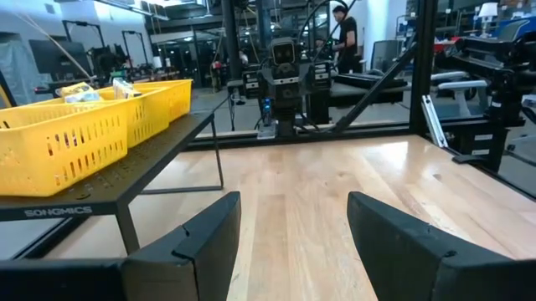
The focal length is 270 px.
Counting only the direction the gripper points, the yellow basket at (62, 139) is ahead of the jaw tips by 3.7 in.
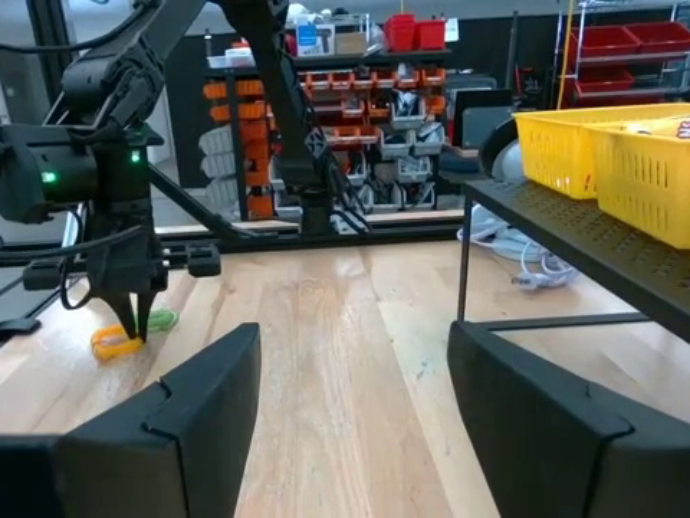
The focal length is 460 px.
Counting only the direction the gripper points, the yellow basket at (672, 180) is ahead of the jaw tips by 5.2 in.
